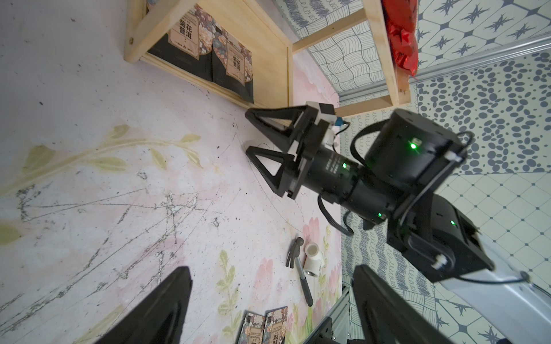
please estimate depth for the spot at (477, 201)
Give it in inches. Somewhere near 22.3 in.
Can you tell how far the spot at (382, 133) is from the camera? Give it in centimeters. Maybe 20.2 cm.
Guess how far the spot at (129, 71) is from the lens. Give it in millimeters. That's 196 mm.
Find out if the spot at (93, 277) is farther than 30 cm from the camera No
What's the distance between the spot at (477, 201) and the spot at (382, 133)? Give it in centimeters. It's about 62.4 cm.
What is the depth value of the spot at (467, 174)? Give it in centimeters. Roughly 58.9 cm from the viewpoint.
